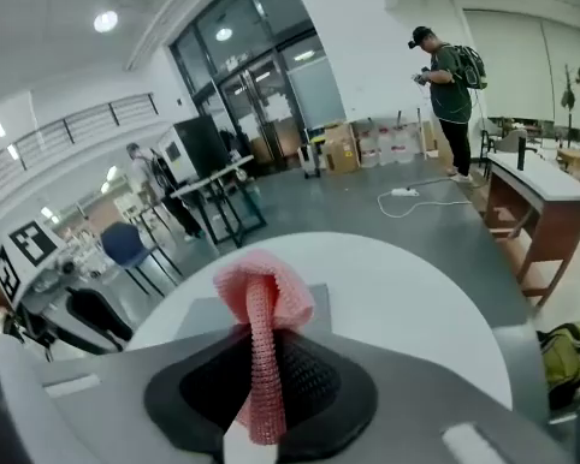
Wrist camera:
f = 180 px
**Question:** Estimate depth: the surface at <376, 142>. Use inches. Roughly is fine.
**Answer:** Approximately 101 in

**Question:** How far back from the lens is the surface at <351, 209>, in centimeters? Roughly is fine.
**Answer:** Approximately 181 cm

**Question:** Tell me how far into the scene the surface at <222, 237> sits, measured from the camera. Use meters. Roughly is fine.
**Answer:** Approximately 2.17 m

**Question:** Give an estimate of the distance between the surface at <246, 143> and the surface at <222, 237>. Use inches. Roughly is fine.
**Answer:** Approximately 122 in

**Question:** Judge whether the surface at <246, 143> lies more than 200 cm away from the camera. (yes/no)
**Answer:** Yes

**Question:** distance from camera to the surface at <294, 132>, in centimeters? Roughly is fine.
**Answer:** Approximately 370 cm

